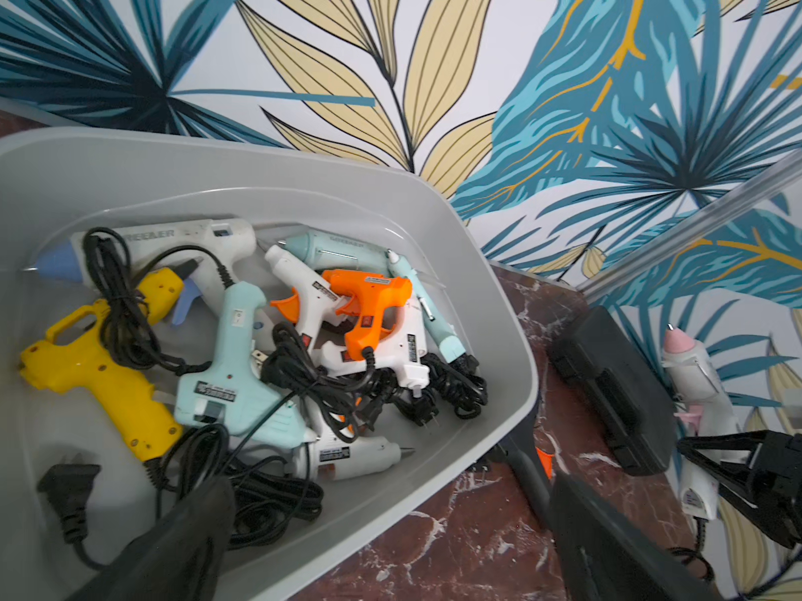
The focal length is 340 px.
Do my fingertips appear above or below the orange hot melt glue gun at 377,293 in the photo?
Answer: Below
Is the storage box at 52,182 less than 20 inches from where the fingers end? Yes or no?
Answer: Yes
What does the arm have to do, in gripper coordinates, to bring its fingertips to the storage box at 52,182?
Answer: 9.6 inches to the left, 1.9 inches up and 7.5 inches forward
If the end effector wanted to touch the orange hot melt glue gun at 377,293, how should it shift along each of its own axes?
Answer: 0.5 inches to the left, 2.3 inches down and 9.5 inches forward
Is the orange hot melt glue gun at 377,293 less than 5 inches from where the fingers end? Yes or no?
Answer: No
